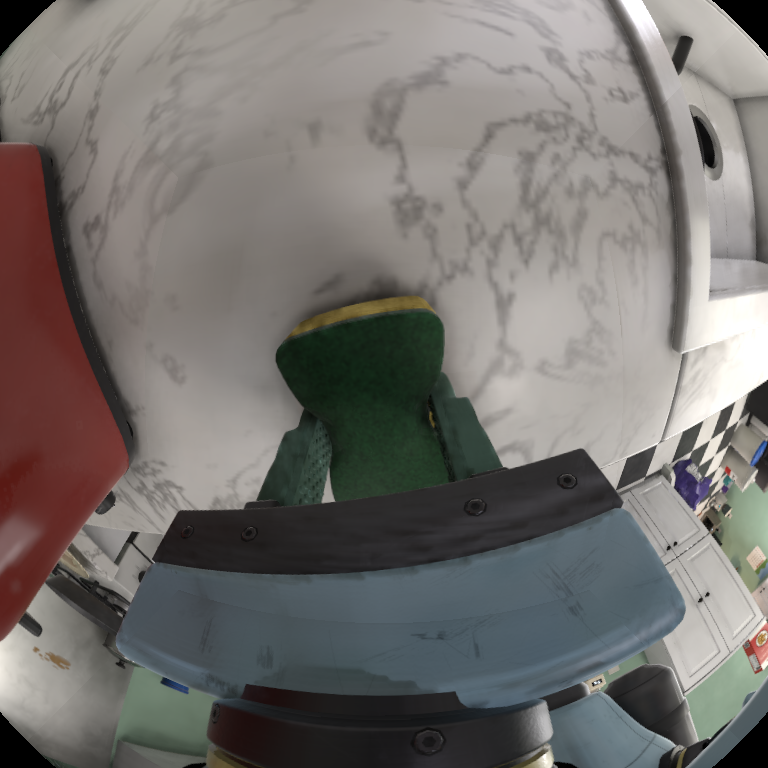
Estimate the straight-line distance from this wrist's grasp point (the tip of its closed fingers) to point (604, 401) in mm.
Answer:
147

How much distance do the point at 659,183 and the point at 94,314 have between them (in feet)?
1.166

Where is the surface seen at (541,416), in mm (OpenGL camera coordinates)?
(94, -19, -165)

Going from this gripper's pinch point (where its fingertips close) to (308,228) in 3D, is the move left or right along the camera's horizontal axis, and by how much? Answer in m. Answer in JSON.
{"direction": "left", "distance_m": 0.030}

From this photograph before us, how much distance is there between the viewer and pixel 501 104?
0.091 meters

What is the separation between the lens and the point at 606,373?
0.154 m

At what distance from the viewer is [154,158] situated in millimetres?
93

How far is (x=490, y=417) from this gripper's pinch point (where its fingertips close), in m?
0.064

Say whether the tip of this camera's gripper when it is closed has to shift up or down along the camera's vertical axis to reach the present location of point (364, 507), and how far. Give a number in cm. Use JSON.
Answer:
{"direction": "down", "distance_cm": 1.8}

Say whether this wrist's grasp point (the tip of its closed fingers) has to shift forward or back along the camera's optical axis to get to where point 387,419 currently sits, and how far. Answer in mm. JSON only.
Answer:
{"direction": "back", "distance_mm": 29}

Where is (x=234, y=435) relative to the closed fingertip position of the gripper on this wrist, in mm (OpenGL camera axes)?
(-87, -22, -13)

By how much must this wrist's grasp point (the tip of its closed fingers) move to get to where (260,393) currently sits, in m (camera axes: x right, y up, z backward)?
(-0.063, 0.004, -0.001)

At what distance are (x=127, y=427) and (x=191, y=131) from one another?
0.598ft

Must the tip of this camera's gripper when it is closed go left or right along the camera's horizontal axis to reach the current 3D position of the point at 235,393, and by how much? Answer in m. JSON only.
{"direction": "left", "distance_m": 0.078}

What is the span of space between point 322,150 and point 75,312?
0.555 feet

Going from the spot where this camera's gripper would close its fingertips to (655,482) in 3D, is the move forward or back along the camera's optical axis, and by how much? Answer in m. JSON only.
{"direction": "forward", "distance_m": 1.322}

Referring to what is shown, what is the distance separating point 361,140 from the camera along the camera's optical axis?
101 mm

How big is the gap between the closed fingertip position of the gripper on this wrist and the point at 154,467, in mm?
181

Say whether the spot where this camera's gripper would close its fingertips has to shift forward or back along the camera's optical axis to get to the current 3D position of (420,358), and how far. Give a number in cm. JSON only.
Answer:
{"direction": "back", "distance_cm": 4.0}

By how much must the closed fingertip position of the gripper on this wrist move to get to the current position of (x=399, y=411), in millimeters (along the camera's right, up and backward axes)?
(9, -2, 30)
